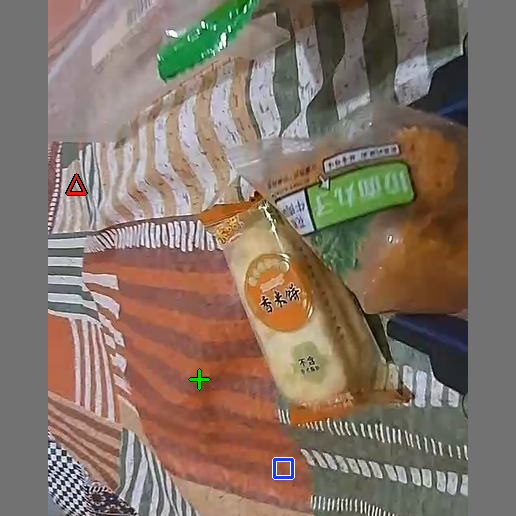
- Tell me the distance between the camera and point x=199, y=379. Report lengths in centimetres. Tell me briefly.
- Maybe 21.3 cm.
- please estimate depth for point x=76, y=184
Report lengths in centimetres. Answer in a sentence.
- The camera is 40.7 cm from point x=76, y=184.
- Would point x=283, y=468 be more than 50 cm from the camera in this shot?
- no
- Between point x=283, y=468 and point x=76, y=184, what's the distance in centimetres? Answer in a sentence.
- I'd say 35.2 cm.
